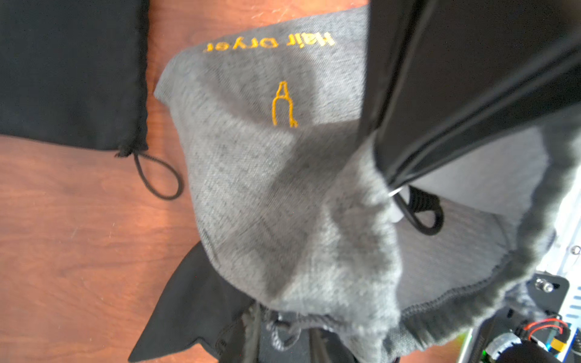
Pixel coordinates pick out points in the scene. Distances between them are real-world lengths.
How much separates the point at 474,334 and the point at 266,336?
25.6cm

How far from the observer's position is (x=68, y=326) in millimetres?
223

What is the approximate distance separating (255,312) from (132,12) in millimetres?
230

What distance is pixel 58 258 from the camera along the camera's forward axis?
210 mm

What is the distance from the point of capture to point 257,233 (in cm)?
11.1

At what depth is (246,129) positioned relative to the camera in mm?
119

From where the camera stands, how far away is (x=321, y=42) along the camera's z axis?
0.569 ft

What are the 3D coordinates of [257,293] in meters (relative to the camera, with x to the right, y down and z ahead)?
(-0.014, 0.048, 0.099)

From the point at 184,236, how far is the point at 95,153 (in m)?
0.110

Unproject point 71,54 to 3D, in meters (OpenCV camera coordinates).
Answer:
(-0.180, -0.105, 0.172)

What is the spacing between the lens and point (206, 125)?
12.9 cm

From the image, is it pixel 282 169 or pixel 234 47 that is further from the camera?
pixel 234 47

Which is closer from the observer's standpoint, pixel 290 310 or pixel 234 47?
pixel 290 310

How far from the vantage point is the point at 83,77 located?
17.5 cm

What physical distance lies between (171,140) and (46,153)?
120 millimetres

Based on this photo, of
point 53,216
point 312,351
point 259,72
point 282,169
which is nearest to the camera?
point 312,351

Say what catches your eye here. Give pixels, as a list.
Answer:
- coiled black cord [423,204]

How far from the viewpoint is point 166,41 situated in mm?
179
